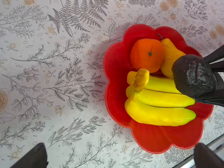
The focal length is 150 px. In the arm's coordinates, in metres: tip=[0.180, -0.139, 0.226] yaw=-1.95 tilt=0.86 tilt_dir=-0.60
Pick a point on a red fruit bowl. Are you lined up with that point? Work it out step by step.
Red fruit bowl: at (157, 140)
Spot straight below the gripper: (92, 134)
Gap right in the image ~ 0.118 m
Gap up in the image ~ -0.011 m
Image right, in the arm's axes = (cos(yaw), sin(yaw)) = (cos(-1.95), sin(-1.95)) = (-0.370, -0.929)
Image up, in the arm's axes = (-sin(yaw), cos(yaw)) = (0.929, -0.370)
Move = gap right * image right + gap up * image up = 0.118 * (-0.370, -0.929) + (-0.011) * (0.929, -0.370) = (-0.054, -0.106) m
Goal = tip + move = (0.180, -0.139) + (-0.054, -0.106) = (0.126, -0.245) m
Length of the move = sqrt((-0.054)**2 + (-0.106)**2) = 0.119 m
Lined up (within 0.02 m)? 0.119 >= 0.02, so no
